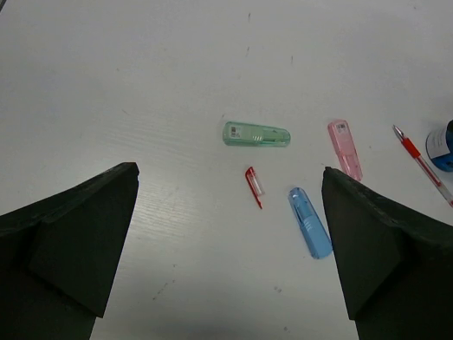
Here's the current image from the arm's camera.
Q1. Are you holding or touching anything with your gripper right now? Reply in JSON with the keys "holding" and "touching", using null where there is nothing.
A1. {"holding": null, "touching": null}

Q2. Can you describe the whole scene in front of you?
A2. You are looking down at a whitish surface with a few dark marks on it, with two dark gripper fingers reaching in from the lower left and right. Small green, pink and blue objects lie near a small red piece that looks like a pen cap. On the right there is a red and white pen, and a blue container with a white label is cut off by the edge of the view.

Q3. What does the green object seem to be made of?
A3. It seems to be made of translucent green plastic.

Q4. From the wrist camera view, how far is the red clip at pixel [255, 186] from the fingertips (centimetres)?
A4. Approx. 26.1 cm

